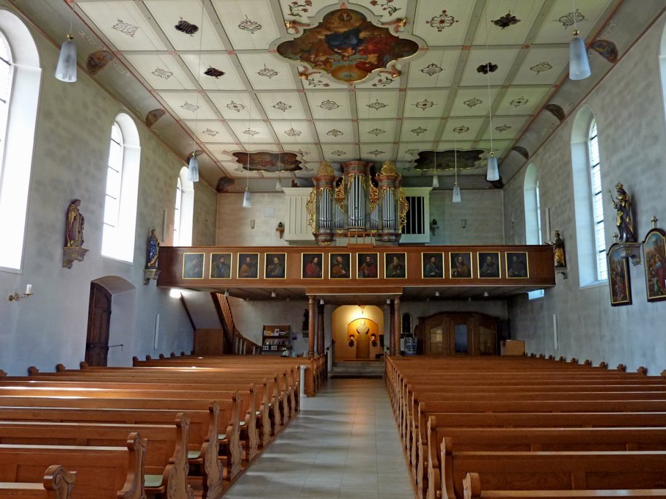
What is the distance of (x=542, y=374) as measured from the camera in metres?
9.15

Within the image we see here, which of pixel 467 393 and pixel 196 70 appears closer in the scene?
pixel 467 393

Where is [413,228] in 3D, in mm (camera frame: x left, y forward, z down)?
(-3132, 19902, -799)

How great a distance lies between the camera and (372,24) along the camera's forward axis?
35.5 feet

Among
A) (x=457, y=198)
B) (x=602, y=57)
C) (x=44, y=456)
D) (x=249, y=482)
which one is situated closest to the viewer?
(x=44, y=456)

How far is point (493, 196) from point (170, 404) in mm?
17709

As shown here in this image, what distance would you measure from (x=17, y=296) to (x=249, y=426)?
5486 millimetres

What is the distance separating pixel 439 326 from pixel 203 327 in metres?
9.40

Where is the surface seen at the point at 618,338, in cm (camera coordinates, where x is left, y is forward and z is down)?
(-618, 1095, 192)

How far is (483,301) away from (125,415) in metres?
18.0

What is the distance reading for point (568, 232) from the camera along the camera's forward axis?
45.2 feet

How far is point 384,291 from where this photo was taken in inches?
619

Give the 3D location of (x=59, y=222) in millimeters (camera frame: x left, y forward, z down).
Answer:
(5726, 10893, -569)

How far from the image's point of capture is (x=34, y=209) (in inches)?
396

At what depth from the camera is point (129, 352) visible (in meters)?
14.0

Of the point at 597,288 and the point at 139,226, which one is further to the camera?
the point at 139,226

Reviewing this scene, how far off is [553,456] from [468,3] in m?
9.17

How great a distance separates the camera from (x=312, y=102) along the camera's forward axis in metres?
14.6

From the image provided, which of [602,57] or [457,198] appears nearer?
[602,57]

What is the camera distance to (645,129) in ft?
32.0

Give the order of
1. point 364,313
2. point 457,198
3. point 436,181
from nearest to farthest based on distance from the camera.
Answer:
point 457,198 → point 436,181 → point 364,313

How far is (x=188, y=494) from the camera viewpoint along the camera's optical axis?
182 inches

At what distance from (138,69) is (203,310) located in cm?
901
